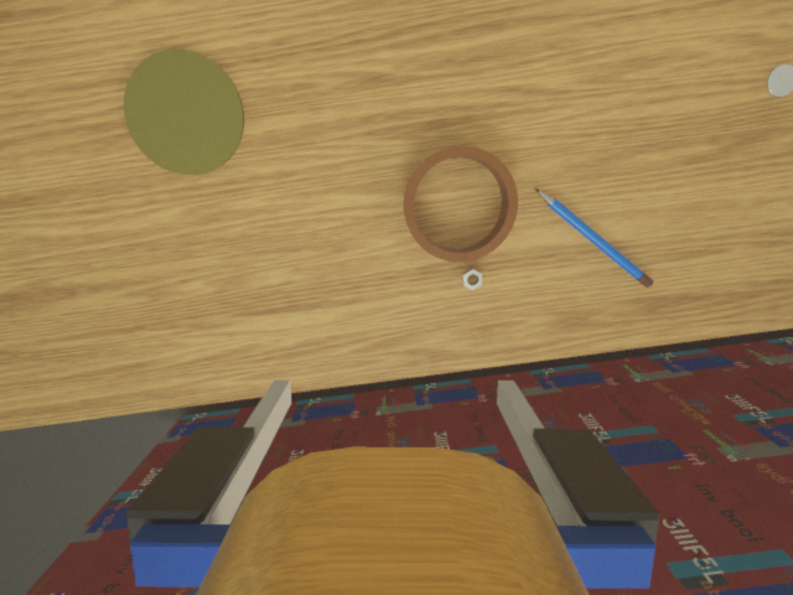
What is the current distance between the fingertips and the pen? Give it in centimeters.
29.0
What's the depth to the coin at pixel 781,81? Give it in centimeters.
36.3
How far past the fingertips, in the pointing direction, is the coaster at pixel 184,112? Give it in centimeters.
22.8
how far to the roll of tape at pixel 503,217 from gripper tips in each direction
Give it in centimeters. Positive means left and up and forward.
[-9.0, +5.4, +22.2]
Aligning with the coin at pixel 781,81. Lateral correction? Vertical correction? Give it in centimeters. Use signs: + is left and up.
[-30.8, +16.1]
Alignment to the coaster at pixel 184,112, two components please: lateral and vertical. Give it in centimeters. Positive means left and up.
[+16.8, +13.6]
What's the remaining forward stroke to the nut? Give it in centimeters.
23.5
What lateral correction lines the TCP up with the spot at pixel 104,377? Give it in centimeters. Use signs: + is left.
+27.0
